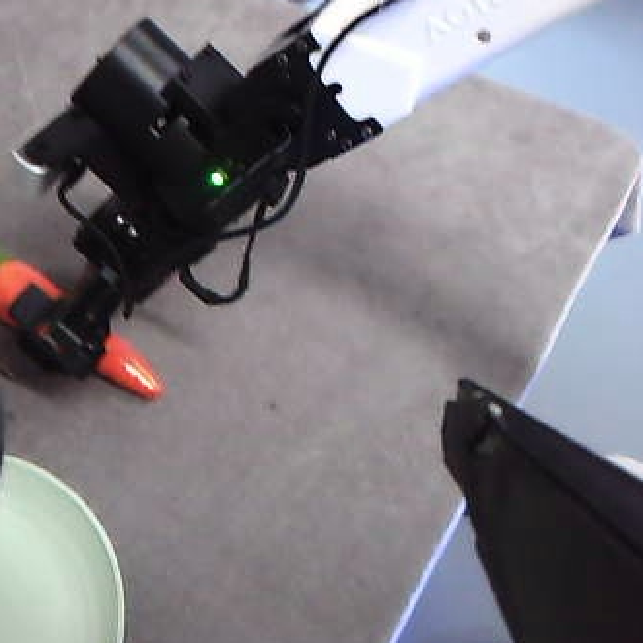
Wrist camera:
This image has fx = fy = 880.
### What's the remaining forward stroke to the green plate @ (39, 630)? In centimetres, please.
23.2 centimetres more.

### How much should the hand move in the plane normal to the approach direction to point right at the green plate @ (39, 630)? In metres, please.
Go 0.094 metres to the left and 0.270 metres down.

